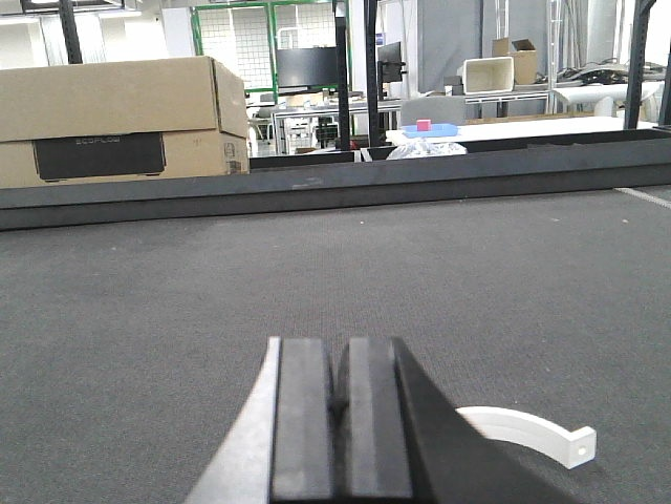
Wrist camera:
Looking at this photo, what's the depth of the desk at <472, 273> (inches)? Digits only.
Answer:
24.3
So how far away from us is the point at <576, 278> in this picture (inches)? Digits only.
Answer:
22.8
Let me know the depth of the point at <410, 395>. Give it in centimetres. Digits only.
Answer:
8.8
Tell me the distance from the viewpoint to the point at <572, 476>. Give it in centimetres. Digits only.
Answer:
31.2
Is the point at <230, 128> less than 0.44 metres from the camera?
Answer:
no
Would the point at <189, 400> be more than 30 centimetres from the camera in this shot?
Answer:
yes
